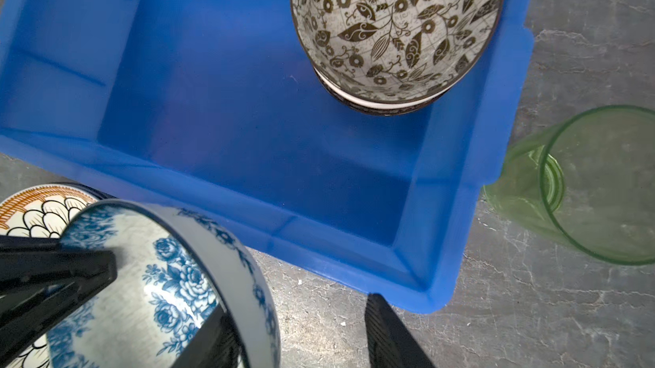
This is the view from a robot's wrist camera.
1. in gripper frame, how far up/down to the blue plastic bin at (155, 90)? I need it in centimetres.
Up 2.2 centimetres.
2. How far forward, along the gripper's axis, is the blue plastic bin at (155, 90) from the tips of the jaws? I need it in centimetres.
23.3 centimetres.
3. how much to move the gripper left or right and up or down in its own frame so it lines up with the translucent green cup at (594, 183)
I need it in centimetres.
Right 24.9 centimetres / down 2.9 centimetres.
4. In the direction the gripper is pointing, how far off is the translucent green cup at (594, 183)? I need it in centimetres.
13.0 centimetres.
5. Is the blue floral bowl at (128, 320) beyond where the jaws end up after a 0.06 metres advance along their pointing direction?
No.
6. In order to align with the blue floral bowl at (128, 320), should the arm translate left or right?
Left.
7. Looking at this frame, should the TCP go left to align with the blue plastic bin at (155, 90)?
Yes.
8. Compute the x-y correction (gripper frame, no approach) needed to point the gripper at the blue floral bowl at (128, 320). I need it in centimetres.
Left 9.4 centimetres / down 5.0 centimetres.
